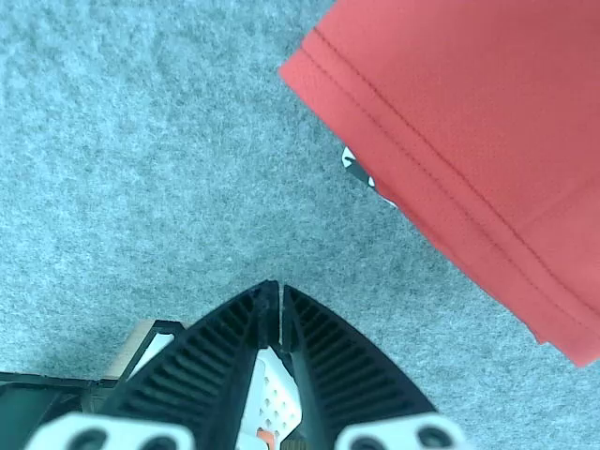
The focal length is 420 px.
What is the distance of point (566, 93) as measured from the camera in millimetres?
160

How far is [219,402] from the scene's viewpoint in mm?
85

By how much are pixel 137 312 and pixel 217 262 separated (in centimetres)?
5.9

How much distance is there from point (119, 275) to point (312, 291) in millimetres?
106

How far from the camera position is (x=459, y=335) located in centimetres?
24.3

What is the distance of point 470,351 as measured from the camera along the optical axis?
248mm

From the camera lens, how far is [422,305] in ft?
0.771

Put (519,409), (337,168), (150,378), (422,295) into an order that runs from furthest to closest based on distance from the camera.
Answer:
(519,409), (422,295), (337,168), (150,378)

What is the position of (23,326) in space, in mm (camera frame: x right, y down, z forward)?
(-168, 60, 249)

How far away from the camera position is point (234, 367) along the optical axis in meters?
0.096

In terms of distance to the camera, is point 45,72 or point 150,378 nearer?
point 150,378

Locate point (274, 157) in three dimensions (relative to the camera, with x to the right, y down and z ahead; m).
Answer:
(-0.017, -0.033, 0.200)

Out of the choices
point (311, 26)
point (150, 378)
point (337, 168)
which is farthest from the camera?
point (337, 168)

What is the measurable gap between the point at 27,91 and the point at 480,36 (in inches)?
7.59

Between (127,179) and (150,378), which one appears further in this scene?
(127,179)

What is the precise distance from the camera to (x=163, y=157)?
0.202 metres

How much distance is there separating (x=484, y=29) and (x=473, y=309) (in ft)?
0.479

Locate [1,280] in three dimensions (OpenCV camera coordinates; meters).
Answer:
(-0.171, 0.031, 0.235)

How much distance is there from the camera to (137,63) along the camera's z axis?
0.603 ft

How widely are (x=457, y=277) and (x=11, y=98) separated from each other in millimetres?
233

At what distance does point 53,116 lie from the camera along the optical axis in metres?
0.195

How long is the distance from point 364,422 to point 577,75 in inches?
5.92
